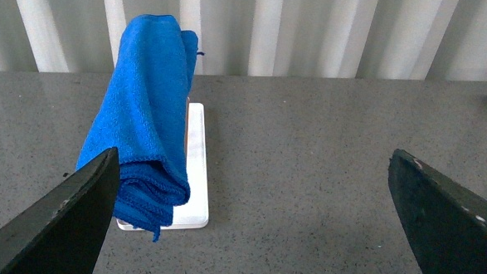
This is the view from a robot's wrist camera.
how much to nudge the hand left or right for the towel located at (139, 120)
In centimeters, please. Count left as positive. 7.6
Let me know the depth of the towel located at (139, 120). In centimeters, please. 27.3
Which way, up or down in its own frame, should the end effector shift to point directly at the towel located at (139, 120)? down
